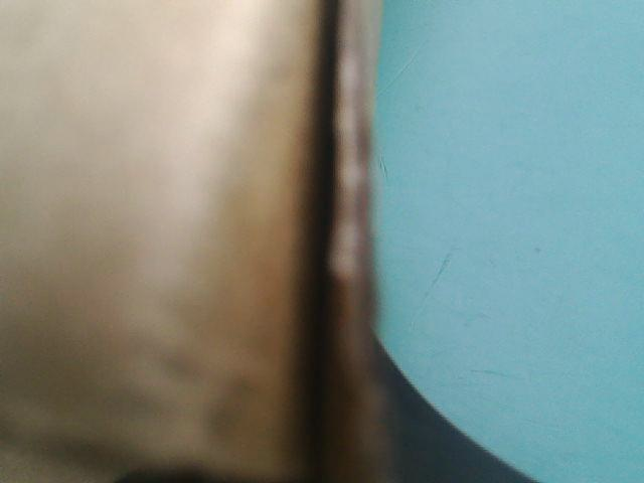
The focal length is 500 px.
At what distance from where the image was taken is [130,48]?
0.260m

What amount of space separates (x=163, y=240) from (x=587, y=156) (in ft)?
0.623

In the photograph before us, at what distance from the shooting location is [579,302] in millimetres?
193

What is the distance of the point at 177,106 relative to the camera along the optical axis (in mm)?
248

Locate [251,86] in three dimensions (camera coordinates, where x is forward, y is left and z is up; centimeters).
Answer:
(25.2, 3.5, 6.7)

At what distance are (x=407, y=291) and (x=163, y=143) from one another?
135mm

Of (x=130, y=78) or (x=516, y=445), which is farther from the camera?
(x=130, y=78)

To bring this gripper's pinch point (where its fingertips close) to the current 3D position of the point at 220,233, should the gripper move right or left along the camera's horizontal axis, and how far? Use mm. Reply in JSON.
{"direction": "left", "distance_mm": 46}

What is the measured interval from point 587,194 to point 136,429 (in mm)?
204

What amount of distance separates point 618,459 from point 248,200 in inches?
6.76

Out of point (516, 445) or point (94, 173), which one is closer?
point (516, 445)

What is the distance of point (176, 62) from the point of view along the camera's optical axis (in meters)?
0.258

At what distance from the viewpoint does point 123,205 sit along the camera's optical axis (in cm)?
23.1

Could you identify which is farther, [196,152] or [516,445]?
[196,152]

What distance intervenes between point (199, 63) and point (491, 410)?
208 millimetres

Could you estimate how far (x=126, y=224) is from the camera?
0.227 metres

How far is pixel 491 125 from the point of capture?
23.1 cm

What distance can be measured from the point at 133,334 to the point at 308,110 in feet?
0.433

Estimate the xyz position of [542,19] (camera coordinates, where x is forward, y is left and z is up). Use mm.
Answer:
(252, -111, 100)

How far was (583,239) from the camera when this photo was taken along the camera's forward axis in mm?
203

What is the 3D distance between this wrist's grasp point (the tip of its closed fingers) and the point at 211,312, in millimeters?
96

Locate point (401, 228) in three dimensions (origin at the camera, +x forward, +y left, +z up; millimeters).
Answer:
(215, -35, -5)

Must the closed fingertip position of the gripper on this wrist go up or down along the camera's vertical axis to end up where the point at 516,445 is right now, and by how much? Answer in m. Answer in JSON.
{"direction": "down", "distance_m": 0.047}

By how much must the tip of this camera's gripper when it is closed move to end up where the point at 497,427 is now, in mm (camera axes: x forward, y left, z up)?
(56, -61, -42)

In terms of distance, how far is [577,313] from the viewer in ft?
0.628
